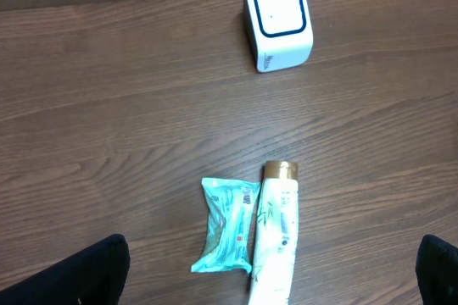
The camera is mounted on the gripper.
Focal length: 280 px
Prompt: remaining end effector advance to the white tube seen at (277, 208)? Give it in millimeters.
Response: 228 millimeters ahead.

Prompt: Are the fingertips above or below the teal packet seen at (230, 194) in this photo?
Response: In the photo, the fingertips are below the teal packet seen at (230, 194).

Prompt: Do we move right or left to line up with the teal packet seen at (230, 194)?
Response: Left!

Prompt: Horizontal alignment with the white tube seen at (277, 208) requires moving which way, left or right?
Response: Right, judging by the image.

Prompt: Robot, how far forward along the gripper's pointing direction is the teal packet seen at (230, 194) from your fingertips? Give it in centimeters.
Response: Still 24.7 centimeters.

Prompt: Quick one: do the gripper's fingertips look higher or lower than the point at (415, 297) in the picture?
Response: The gripper's fingertips are higher in the picture.

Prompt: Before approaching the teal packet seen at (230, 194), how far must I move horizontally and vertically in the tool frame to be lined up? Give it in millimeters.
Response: The gripper should go 53 millimeters left and 146 millimeters down.

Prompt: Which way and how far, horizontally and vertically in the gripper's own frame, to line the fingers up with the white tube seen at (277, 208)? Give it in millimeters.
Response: In the gripper's frame, pointing the fingers straight at the white tube seen at (277, 208) calls for a shift of 13 millimeters right and 157 millimeters down.

